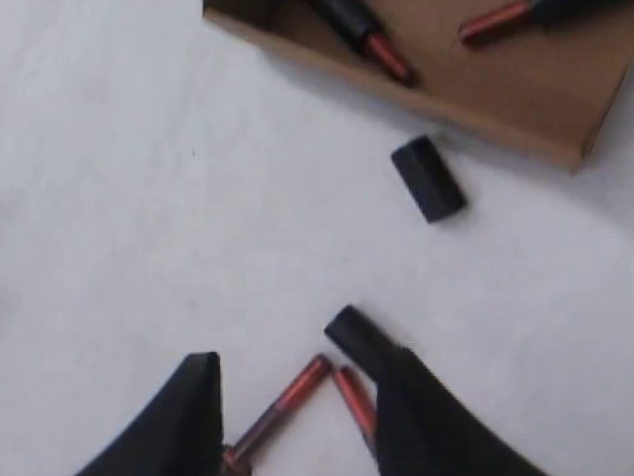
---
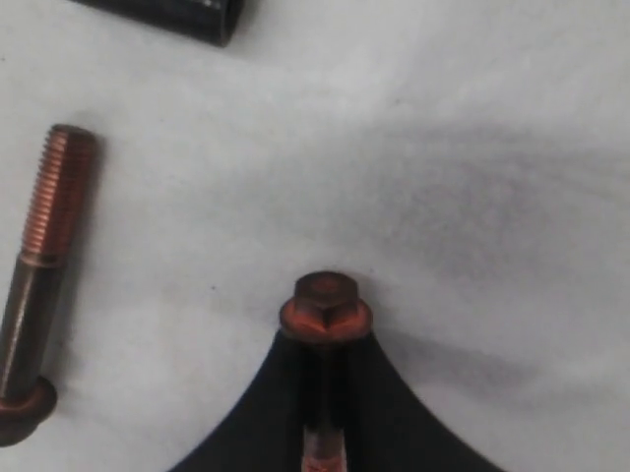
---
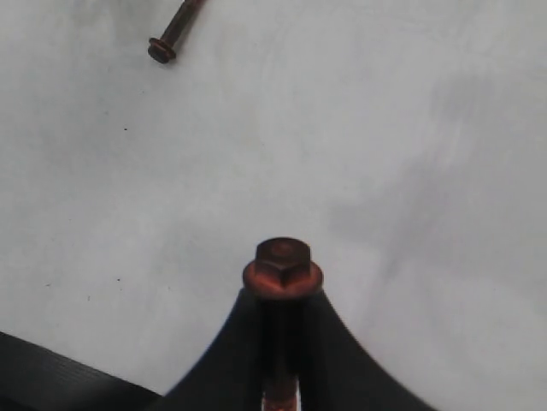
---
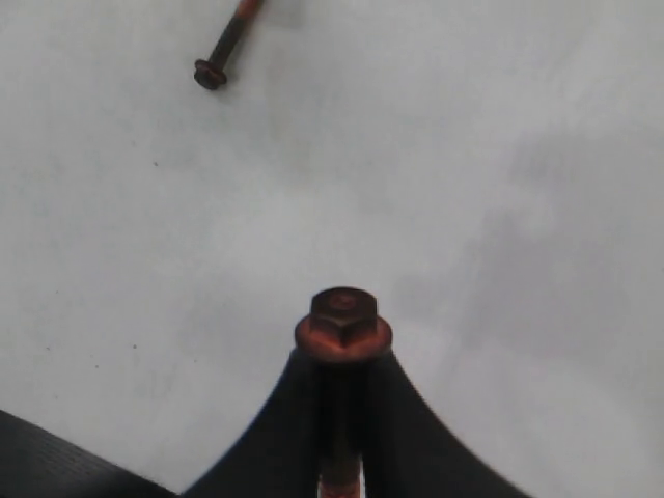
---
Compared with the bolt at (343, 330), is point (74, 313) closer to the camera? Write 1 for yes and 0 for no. 0
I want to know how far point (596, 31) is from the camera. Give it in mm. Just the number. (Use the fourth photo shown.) 323
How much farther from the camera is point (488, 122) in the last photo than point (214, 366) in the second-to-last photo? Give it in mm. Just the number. 236
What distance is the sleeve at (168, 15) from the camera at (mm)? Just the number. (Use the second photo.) 87
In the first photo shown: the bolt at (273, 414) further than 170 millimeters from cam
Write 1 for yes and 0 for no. 1
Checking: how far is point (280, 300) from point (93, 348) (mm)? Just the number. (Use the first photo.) 108
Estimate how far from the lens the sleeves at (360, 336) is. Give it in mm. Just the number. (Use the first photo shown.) 253
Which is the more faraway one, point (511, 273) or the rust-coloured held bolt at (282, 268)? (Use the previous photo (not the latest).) point (511, 273)
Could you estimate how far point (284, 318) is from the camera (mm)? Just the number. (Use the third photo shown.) 100
